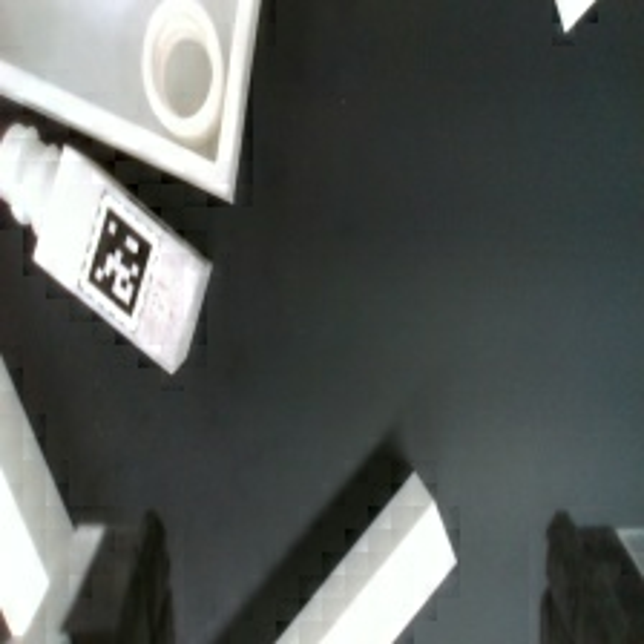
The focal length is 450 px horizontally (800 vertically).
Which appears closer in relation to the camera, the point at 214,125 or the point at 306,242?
the point at 214,125

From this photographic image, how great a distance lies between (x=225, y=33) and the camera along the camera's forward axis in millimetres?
219

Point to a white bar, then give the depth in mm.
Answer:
(389, 562), 212 mm

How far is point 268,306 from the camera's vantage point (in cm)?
23.1

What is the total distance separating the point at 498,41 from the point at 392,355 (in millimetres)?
108

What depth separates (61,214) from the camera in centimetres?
19.0

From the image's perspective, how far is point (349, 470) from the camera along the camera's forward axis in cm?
23.9

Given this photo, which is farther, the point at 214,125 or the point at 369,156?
the point at 369,156

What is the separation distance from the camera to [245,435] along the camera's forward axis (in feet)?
0.761

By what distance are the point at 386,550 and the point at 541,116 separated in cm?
15.2

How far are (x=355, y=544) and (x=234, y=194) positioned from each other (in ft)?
0.393

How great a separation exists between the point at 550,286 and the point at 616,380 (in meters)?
0.051

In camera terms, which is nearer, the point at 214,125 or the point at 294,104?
the point at 214,125

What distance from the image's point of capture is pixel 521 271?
0.246 meters

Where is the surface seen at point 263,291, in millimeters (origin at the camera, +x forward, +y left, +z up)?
(230, 32, 7)

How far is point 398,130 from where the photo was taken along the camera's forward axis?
0.234 meters

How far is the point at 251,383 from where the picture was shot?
9.11 inches

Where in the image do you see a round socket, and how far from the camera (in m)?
(179, 64), 0.214 m

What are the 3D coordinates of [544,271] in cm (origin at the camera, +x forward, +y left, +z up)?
(24.7, -11.8, 1.4)
